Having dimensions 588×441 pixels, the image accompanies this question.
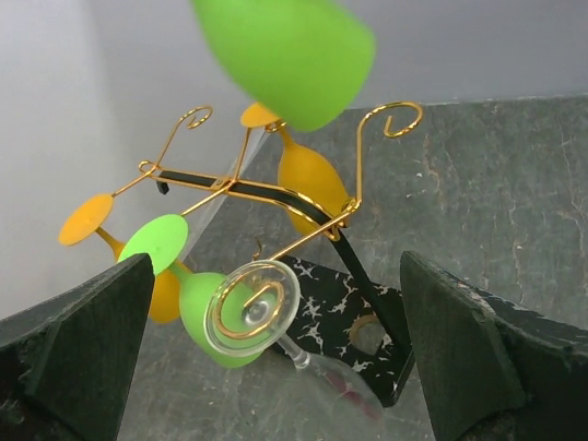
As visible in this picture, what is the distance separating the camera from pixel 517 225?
57.8 centimetres

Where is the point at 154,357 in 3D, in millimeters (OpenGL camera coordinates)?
(-224, -220, -684)

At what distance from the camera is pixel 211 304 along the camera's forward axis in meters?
0.292

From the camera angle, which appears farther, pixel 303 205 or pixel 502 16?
pixel 502 16

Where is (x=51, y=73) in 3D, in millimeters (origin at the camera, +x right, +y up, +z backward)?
(-349, 211, -591)

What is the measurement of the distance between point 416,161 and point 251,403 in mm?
464

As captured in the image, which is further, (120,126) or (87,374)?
(120,126)

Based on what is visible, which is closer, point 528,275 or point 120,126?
point 528,275

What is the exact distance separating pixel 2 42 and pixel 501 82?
0.799 meters

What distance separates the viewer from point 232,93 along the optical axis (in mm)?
909

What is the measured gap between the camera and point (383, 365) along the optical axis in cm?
51.1

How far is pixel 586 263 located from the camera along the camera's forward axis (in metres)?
0.512

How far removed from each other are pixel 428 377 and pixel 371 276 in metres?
0.505

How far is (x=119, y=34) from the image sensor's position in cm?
67.3

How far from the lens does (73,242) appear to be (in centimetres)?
44.8

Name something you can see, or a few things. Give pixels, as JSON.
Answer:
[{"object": "wine glass rack", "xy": [324, 287]}]

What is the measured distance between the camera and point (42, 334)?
8.0cm

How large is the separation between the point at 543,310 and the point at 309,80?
0.415 m
